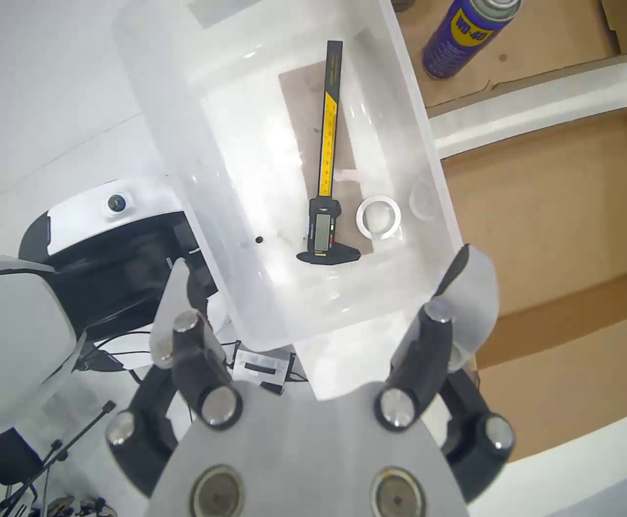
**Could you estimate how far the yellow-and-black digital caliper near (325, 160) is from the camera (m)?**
roughly 0.252 meters

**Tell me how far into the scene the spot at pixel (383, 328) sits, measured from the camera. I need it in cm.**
roughly 29.8 centimeters

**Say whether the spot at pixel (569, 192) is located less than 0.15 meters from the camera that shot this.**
no

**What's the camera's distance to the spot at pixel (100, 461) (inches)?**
roughly 48.4 inches

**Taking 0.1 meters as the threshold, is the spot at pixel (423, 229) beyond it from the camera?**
yes

